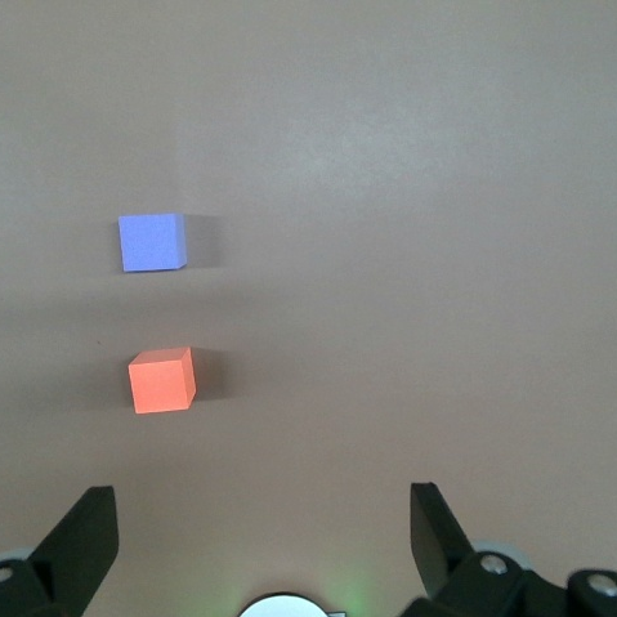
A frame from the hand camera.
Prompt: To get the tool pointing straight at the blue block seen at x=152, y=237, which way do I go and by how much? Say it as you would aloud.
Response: Fourteen centimetres to the left and ten centimetres up.

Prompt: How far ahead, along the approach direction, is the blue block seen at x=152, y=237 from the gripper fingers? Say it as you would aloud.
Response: Thirty-nine centimetres.

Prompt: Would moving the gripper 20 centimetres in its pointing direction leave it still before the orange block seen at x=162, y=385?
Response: Yes.

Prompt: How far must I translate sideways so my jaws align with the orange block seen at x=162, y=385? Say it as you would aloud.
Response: Fourteen centimetres to the left.

